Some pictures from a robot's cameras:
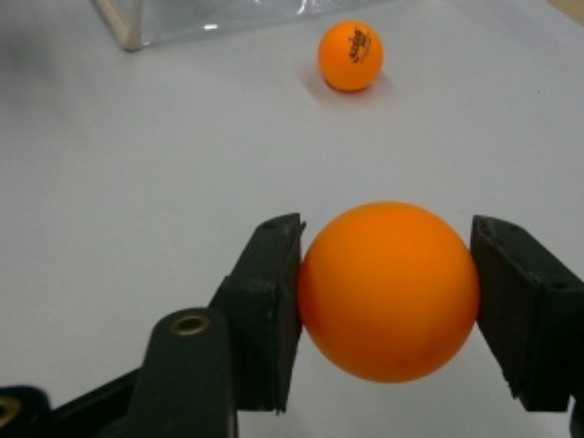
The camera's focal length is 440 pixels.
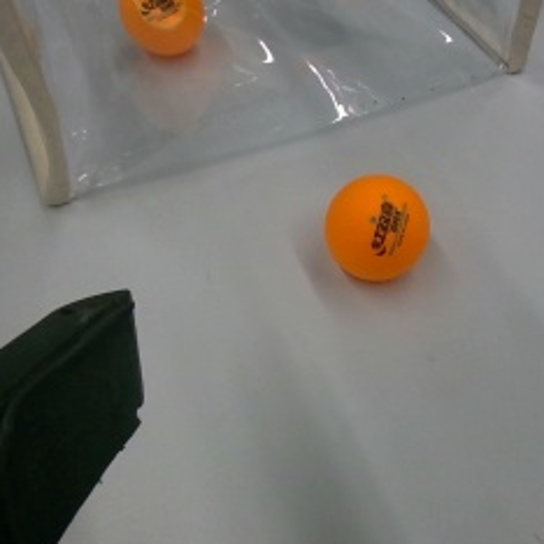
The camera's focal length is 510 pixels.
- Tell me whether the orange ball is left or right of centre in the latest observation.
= right
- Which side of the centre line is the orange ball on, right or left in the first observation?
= right
